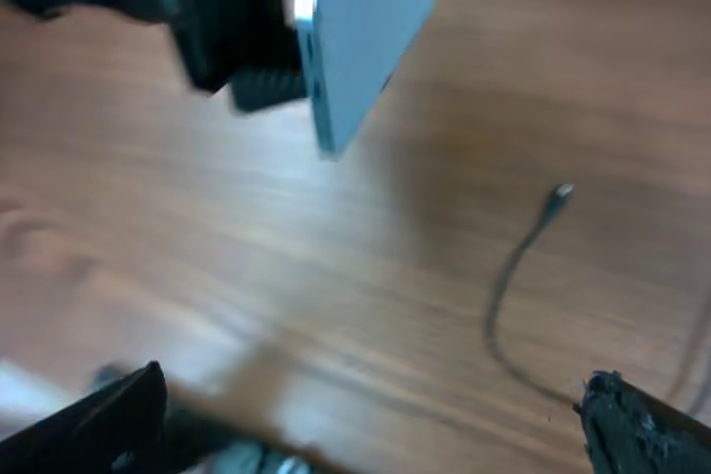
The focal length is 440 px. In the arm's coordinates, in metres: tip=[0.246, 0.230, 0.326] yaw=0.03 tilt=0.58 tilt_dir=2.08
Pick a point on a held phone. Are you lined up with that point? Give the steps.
Held phone: at (350, 51)
Where the gripper would land: (477, 294)
Gap right in the picture ≈ -0.026 m
Gap up in the picture ≈ 0.107 m
Picture right, in the arm's axes = (cos(yaw), sin(yaw)) = (cos(0.03), sin(0.03)) = (1.000, 0.030)
Picture up, in the arm's axes = (-sin(yaw), cos(yaw)) = (-0.030, 1.000)
Move = gap right × picture right + gap up × picture up = -0.026 × (1.000, 0.030) + 0.107 × (-0.030, 1.000) = (-0.029, 0.106) m
New position = tip + move = (0.246, 0.230) + (-0.029, 0.106) = (0.217, 0.336) m
Distance to move = √((-0.029)² + 0.106²) = 0.110 m
Lined up (within 0.02 m)? 0.110 ≥ 0.02, so no
